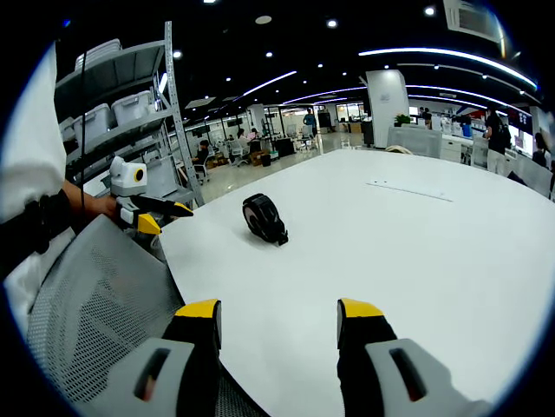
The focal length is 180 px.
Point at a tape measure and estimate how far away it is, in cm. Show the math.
Location: (265, 218)
Edge pixels: (252, 195), (274, 242)
Size in pixels = sqrt((274 - 252)^2 + (242 - 195)^2) = 52 px
Physical size ≈ 10.2 cm
Distance = focal length * physical size / size in pixels = 180 * 10.2 / 52 = 35.3 cm
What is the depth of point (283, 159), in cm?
446.1
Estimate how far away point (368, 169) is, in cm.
66.3
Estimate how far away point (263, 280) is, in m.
0.27
